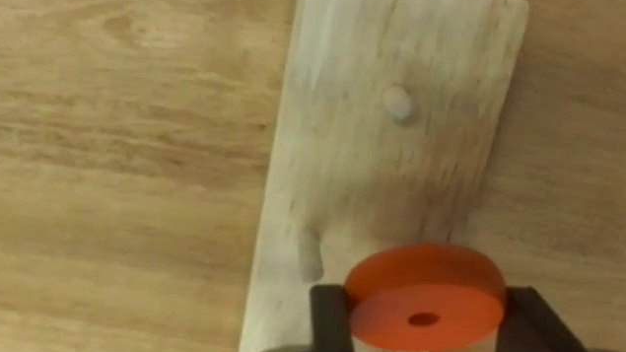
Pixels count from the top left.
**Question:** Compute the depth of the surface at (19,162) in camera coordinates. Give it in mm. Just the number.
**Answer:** 187

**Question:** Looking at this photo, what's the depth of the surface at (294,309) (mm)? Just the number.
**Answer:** 202

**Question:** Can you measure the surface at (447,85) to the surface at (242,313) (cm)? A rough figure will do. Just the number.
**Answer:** 9

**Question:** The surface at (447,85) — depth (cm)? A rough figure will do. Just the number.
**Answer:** 19

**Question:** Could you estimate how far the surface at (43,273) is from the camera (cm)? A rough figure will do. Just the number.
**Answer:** 20

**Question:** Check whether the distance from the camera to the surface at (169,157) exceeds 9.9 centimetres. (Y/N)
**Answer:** Y.

